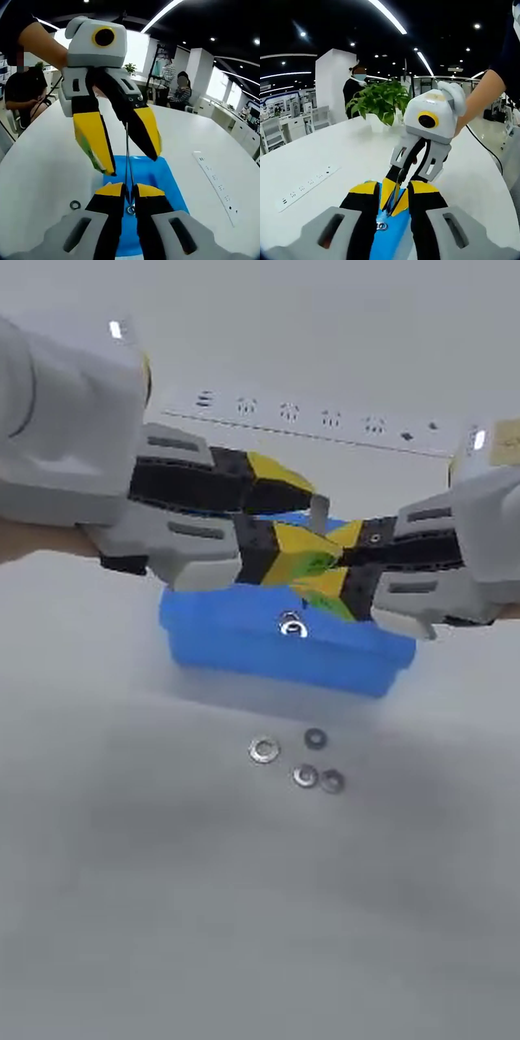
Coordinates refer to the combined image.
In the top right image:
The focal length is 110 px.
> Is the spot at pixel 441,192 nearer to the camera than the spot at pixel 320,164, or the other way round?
The spot at pixel 441,192.
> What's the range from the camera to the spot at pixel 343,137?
66.8 cm.
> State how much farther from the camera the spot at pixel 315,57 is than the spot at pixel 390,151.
229.5 cm.
